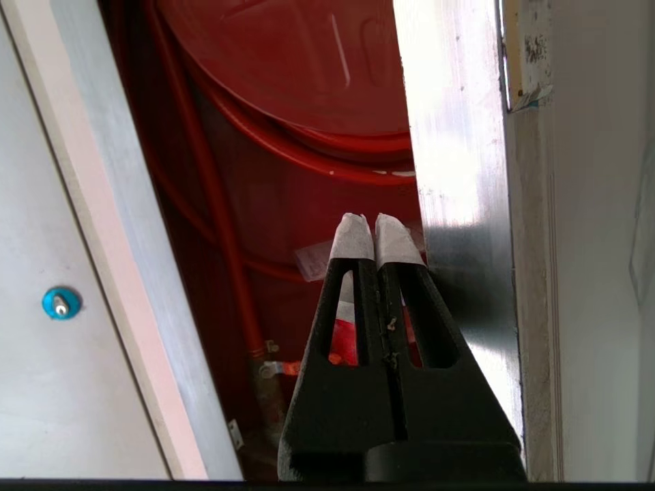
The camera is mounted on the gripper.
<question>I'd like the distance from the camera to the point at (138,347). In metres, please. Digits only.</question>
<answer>0.659</answer>
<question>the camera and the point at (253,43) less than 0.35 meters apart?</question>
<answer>no</answer>
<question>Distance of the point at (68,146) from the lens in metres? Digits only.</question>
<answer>0.577</answer>
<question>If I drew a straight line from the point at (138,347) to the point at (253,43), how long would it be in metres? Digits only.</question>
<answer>0.465</answer>
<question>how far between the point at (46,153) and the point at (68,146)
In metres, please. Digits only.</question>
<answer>0.047</answer>
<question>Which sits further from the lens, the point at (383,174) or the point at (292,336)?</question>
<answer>point at (292,336)</answer>
